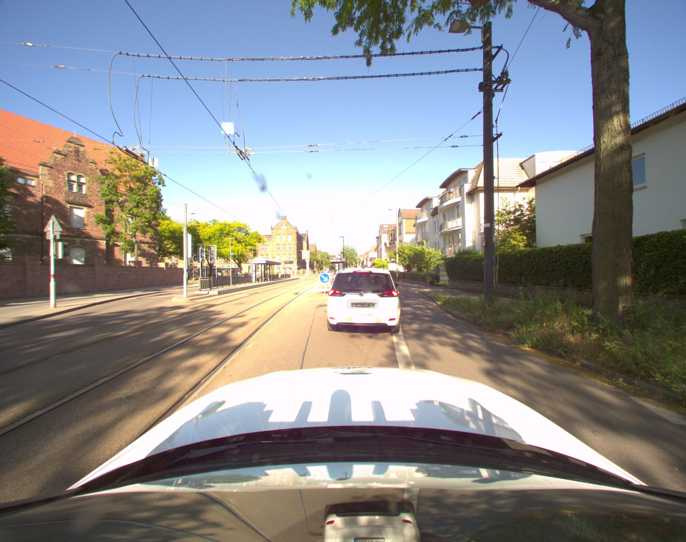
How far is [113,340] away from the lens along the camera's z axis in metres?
6.09

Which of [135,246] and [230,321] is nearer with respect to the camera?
[230,321]

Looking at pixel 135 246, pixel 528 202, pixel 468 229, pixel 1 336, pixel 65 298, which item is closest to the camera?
pixel 1 336

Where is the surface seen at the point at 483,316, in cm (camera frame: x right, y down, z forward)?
(370, 125, 700)

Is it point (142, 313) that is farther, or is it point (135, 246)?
point (135, 246)

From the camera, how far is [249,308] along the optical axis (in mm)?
11276

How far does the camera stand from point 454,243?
90.9 feet

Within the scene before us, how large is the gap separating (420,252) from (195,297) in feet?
70.9

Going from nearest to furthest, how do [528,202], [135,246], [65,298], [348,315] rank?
[348,315], [65,298], [528,202], [135,246]

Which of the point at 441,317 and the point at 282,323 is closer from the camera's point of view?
the point at 282,323

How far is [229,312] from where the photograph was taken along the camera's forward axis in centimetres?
1014

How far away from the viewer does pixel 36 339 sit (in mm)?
6304

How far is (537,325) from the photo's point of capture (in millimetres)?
5458

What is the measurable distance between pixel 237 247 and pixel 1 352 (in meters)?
49.0

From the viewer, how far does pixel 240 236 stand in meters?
53.8

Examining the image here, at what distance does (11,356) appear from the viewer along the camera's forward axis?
16.6 feet

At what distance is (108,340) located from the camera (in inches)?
243

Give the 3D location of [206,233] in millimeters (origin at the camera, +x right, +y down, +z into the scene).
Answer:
(-29236, -7317, 52881)

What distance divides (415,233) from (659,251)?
114 ft

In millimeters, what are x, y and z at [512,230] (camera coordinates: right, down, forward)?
(10881, -2544, 16966)

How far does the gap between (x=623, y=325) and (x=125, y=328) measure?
1172 centimetres

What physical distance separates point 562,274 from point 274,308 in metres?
11.2

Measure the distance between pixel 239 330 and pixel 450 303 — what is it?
7.90 m
